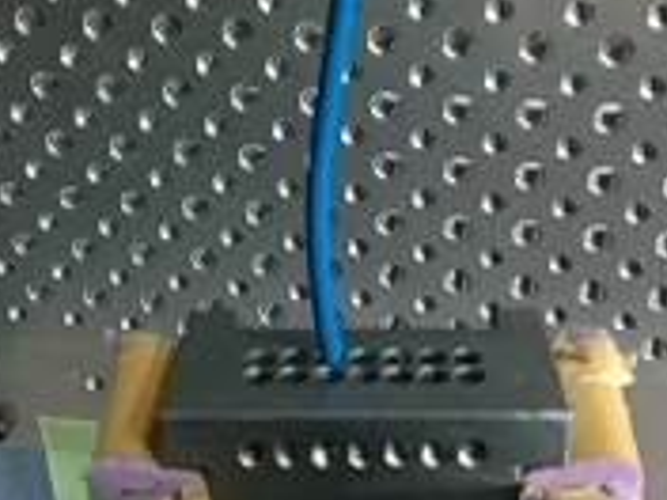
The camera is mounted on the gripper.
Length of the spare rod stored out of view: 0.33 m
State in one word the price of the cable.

Unknown

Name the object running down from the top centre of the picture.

It is a blue cable.

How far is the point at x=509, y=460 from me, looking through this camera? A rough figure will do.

Maybe 108 mm.

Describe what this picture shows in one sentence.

A blue cable goes into a dark block with rows of holes, held between two yellowish fingers with purple parts, in front of a grey metal surface covered in round dimples or holes.

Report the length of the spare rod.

0.33 m

